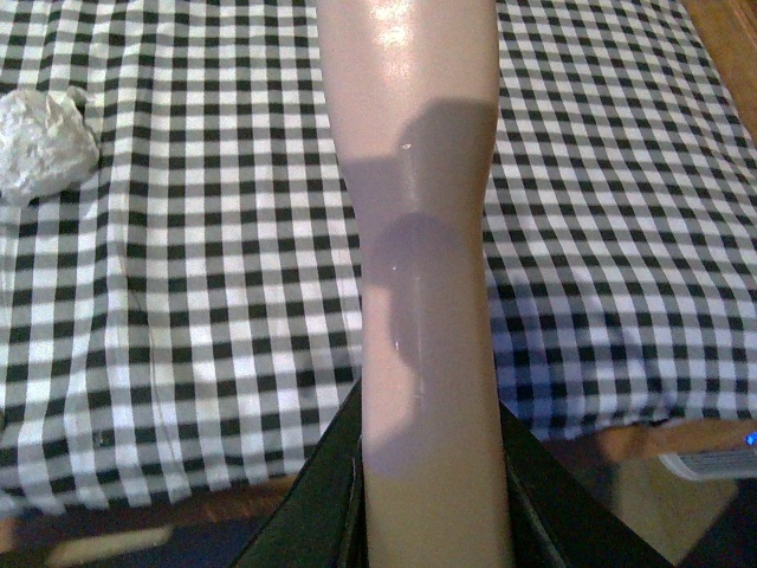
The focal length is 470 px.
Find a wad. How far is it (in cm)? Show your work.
Pixel: (41, 139)
Edge pixels: (49, 91), (49, 194)
Span in pixels = 194 - 91 = 103 px
True span ≈ 5.8 cm
Depth = focal length * true span / span in pixels = 470 * 5.8 / 103 = 26.5 cm
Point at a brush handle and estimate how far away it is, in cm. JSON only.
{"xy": [413, 236], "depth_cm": 8.0}
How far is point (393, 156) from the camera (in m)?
0.085
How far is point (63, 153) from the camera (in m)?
0.259
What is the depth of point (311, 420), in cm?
25.4
